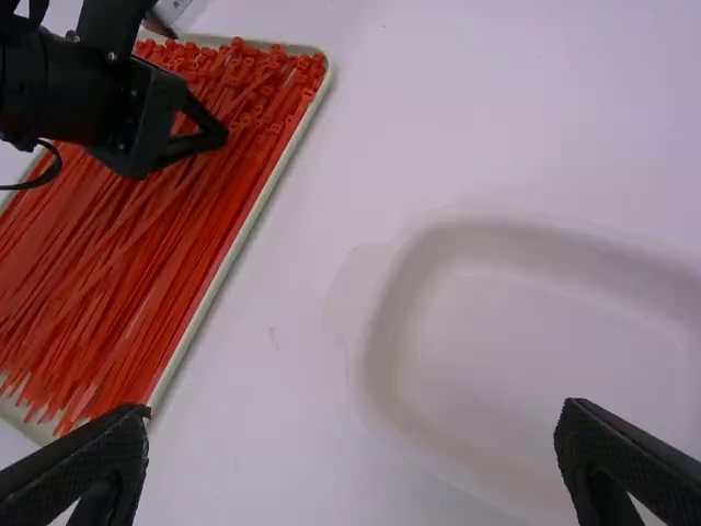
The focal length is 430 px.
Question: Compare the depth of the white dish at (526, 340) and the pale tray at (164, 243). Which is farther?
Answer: The pale tray

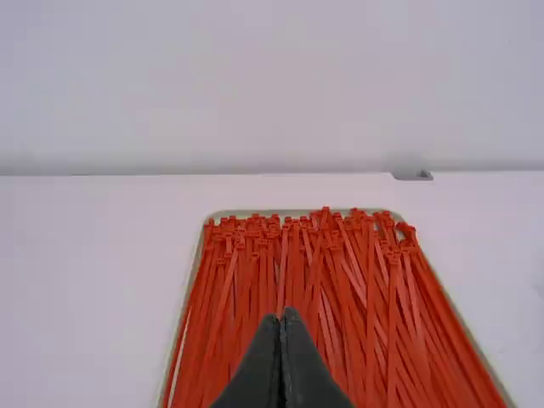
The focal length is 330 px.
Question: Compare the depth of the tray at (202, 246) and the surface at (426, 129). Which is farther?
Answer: The surface at (426, 129)

